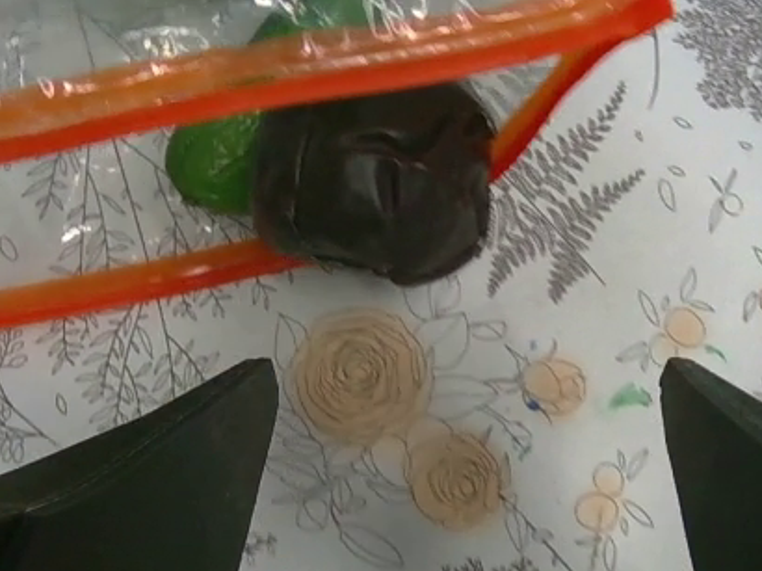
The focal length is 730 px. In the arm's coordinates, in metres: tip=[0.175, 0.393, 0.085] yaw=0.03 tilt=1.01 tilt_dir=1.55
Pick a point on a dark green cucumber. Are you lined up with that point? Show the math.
Dark green cucumber: at (209, 155)
Going straight down, the gripper lands at: (452, 379)
Gap right in the image ≈ -0.063 m
Gap up in the image ≈ 0.057 m
Image right, in the arm's axes = (cos(yaw), sin(yaw)) = (cos(0.03), sin(0.03)) = (1.000, 0.030)
Image up, in the arm's axes = (-sin(yaw), cos(yaw)) = (-0.030, 1.000)
Move = gap right × image right + gap up × image up = -0.063 × (1.000, 0.030) + 0.057 × (-0.030, 1.000) = (-0.065, 0.055) m
Target = tip + move = (0.175, 0.393) + (-0.065, 0.055) = (0.110, 0.448) m
Length of the move = √((-0.065)² + 0.055²) = 0.085 m
Lined up (within 0.02 m)? 0.085 ≥ 0.02, so no
